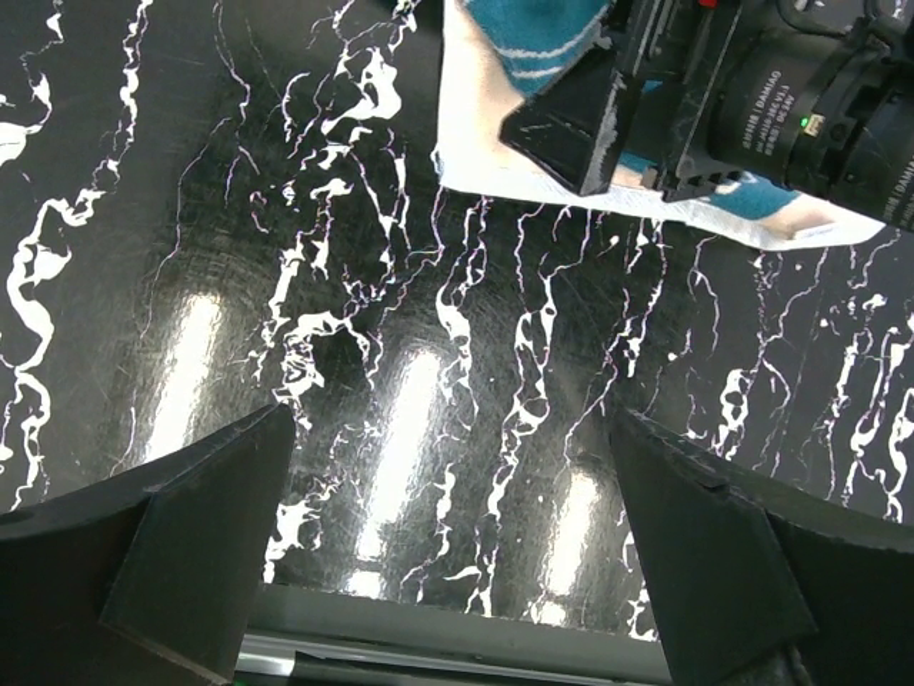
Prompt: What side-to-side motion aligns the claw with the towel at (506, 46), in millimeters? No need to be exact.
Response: 27 mm to the right

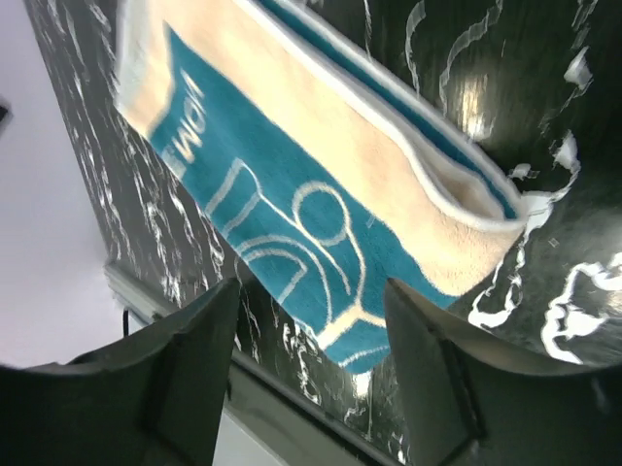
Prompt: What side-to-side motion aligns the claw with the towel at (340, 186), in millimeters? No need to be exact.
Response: 18 mm to the right

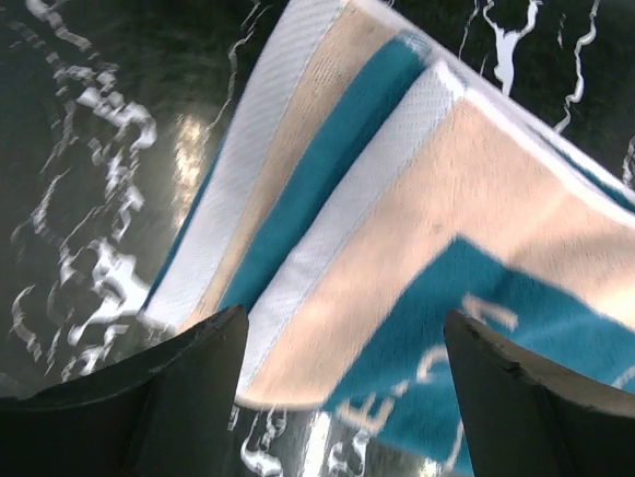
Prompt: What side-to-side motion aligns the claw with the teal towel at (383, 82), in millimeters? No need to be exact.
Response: 14 mm to the right

